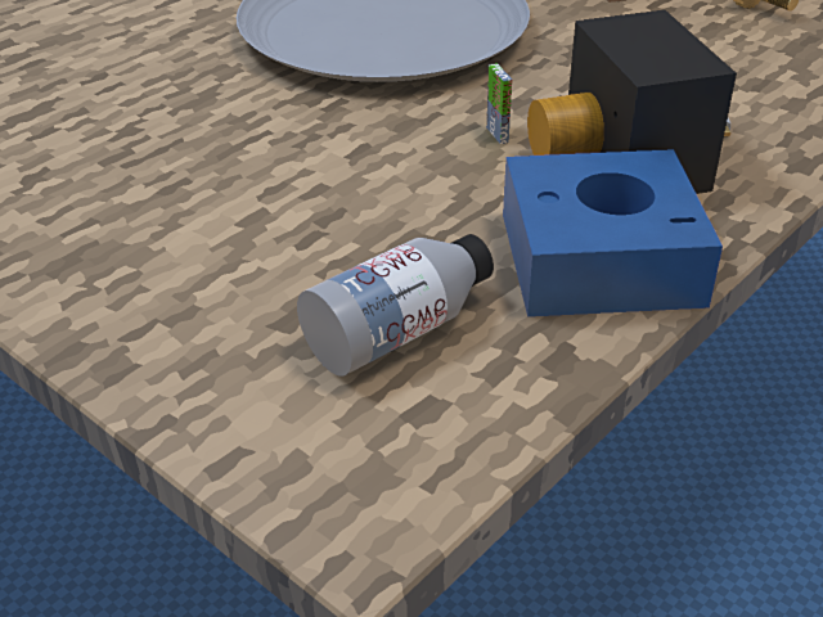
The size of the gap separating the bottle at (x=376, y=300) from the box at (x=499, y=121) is 17.3 cm.
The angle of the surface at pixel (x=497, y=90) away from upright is 0 deg.
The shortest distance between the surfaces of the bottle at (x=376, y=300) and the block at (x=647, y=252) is 2.0 cm.
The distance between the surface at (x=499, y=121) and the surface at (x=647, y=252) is 22.0 cm.
